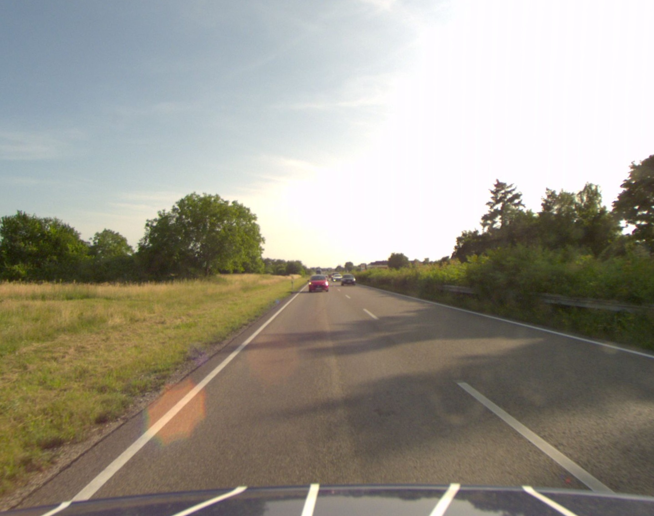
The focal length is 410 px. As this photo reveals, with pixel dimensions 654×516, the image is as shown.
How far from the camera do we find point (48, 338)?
10.5 m

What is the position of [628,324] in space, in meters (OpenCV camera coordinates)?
(6.35, 1.44, 8.92)

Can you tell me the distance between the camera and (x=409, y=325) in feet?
41.4

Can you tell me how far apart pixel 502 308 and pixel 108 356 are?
489 inches

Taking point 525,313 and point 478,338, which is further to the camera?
point 525,313

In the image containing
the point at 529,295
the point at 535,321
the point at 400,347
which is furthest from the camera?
the point at 529,295

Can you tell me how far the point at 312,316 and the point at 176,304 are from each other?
8.97 m

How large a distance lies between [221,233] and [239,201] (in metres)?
8.11

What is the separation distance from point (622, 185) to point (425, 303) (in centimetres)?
2543

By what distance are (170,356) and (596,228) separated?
42.7 m

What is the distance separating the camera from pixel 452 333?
1090 centimetres

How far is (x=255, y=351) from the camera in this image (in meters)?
9.06

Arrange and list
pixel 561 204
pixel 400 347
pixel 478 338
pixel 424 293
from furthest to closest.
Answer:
pixel 561 204 → pixel 424 293 → pixel 478 338 → pixel 400 347

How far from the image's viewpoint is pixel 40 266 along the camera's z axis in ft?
140

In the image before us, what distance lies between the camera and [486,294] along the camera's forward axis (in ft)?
51.6

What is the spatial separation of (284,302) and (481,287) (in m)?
11.9

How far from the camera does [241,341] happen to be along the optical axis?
1041 cm

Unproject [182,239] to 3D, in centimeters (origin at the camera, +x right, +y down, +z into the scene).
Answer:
(-1717, -209, 4850)

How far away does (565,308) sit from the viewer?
11.6 metres

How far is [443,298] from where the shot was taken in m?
21.5

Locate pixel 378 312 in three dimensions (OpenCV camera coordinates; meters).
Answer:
(2.01, 2.22, 16.57)

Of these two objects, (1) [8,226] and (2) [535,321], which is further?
(1) [8,226]

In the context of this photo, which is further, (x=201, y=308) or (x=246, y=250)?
(x=246, y=250)
